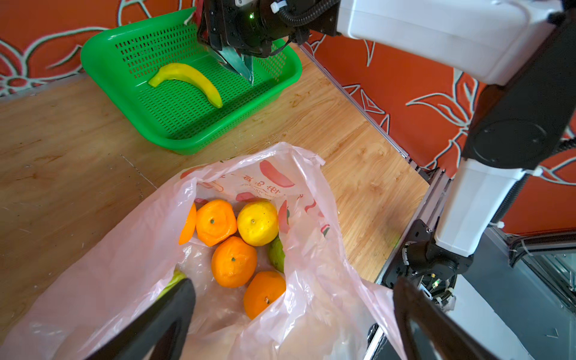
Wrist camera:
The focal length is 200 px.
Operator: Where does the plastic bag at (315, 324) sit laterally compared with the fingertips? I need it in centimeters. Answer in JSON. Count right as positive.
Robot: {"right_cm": 2.7}
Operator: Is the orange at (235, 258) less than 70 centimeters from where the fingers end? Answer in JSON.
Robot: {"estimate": true}
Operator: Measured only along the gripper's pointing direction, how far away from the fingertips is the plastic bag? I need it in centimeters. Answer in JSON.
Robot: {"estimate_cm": 6.7}
